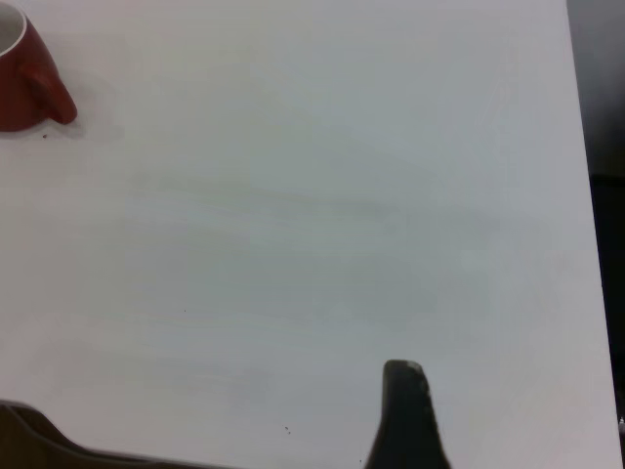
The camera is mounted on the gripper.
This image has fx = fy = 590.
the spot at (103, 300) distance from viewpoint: 19 inches
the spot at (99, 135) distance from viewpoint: 22 inches
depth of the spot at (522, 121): 23 inches
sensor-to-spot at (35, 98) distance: 21 inches
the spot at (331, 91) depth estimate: 24 inches
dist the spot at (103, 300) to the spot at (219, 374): 5 inches
